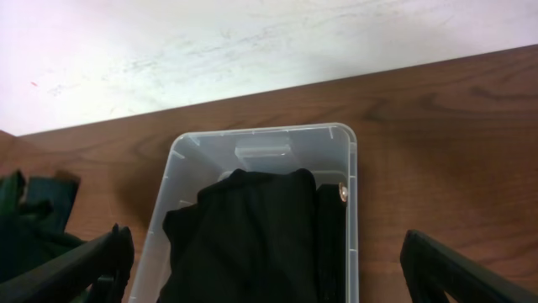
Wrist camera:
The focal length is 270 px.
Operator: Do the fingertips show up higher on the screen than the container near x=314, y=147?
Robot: No.
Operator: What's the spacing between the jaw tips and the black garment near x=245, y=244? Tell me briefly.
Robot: Something like 250 mm.
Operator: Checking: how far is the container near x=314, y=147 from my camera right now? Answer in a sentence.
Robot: It's roughly 396 mm from the lens.
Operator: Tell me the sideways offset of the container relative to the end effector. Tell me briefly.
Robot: 68 mm right, approximately.
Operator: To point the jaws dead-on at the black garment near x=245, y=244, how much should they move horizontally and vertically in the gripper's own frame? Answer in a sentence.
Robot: Move 26 mm left and 170 mm down.
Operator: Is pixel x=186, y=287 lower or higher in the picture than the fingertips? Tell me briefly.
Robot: Pixel x=186, y=287 is lower in the picture.
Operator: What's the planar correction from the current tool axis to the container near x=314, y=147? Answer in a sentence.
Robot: Go 68 mm right and 90 mm down.
